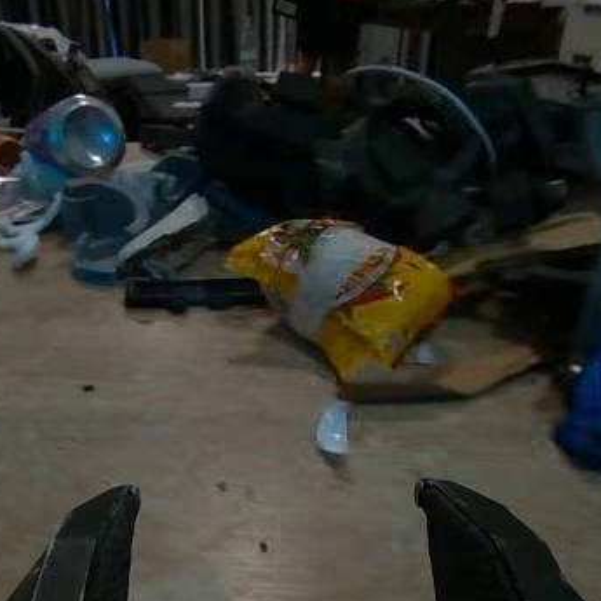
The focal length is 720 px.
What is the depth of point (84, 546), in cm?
8.9
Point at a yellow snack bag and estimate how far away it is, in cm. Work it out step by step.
Location: (357, 295)
Edge pixels: (292, 327), (380, 241)
Apparent size = sqrt((380 - 292)^2 + (327 - 241)^2) = 123 px
True size ≈ 6.1 cm
Distance from the camera = focal length * true size / apparent size = 720 * 6.1 / 123 = 35.7 cm
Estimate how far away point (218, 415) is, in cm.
30.7
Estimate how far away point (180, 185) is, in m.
0.521
